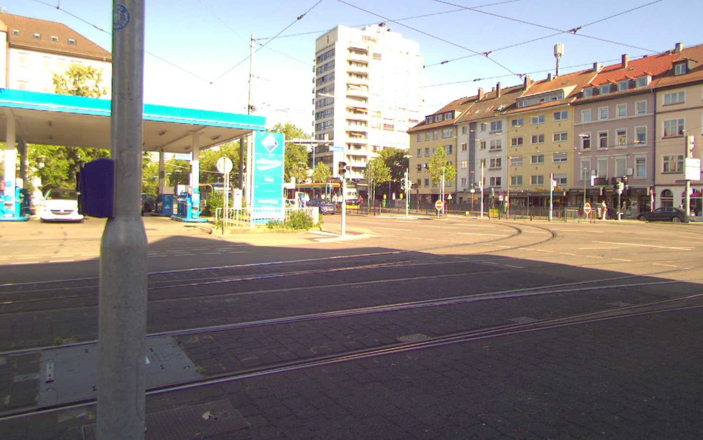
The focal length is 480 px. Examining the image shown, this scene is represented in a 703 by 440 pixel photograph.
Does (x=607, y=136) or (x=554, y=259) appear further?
(x=607, y=136)

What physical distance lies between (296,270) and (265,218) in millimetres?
10339

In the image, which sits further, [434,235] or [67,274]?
[434,235]

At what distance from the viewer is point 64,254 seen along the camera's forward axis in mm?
11317

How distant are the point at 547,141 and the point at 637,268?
61936 mm

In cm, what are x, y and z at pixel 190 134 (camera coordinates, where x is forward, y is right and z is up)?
(2491, -855, 434)

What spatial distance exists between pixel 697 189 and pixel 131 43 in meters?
62.3

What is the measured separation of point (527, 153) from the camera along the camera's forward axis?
69985 mm

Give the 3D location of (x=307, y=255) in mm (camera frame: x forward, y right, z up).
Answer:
(10774, -1003, -770)

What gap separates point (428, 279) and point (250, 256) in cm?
439

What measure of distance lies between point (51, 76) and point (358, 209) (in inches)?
1401

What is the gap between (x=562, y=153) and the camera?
65458mm

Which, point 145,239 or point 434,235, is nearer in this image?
point 145,239

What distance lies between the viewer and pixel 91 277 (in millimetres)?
7555

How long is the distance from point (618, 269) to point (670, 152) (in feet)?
179

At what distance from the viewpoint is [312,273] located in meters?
8.26

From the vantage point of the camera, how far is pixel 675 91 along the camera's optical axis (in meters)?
54.0

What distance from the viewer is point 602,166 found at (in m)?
60.9

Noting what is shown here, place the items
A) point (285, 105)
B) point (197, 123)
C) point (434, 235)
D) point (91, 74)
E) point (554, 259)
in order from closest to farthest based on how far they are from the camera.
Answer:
point (554, 259) → point (434, 235) → point (197, 123) → point (285, 105) → point (91, 74)

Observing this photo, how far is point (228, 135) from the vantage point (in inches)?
1089

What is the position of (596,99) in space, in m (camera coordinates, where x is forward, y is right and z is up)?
(61.14, 30.77, 14.65)

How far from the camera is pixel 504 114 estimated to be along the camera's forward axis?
73.0 m

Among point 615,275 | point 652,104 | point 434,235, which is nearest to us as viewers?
point 615,275
